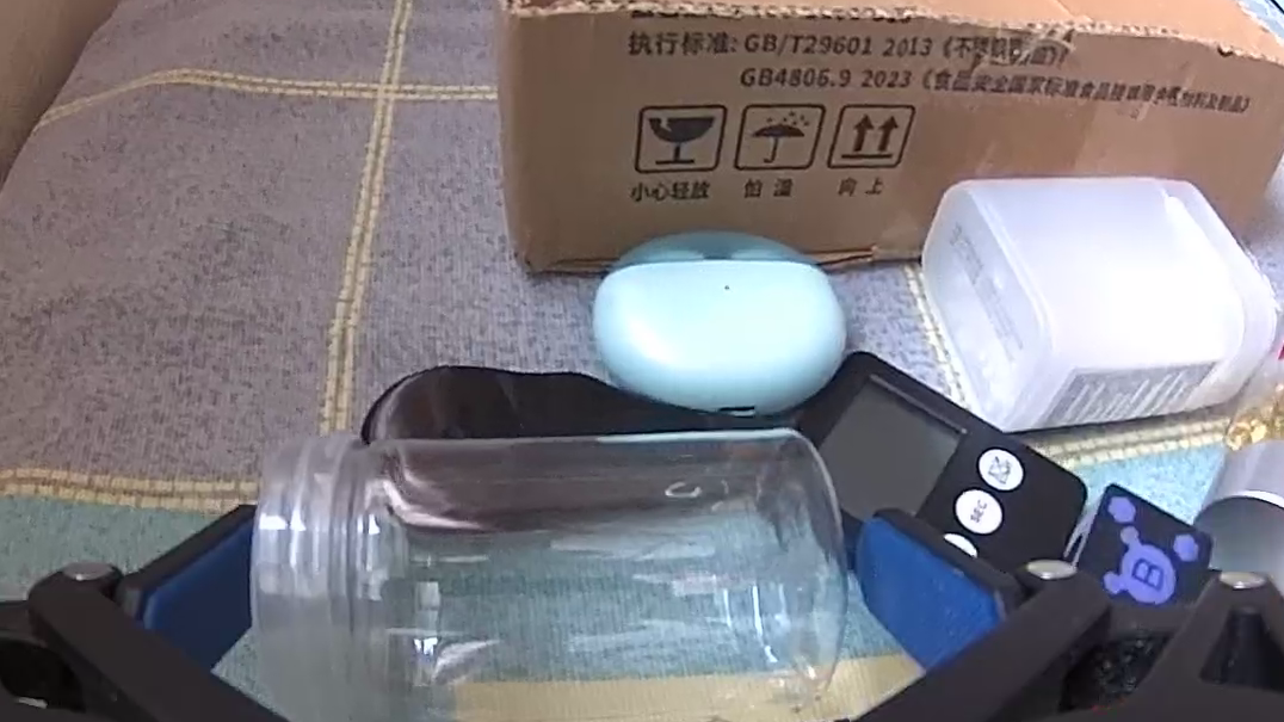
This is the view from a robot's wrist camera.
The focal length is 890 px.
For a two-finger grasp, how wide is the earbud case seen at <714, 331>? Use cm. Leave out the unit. 6.0
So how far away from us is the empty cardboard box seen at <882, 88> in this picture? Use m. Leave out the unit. 0.196
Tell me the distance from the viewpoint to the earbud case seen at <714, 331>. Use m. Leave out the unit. 0.195
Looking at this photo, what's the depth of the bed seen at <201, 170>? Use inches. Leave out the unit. 10.0
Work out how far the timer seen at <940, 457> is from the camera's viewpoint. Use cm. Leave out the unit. 18.7
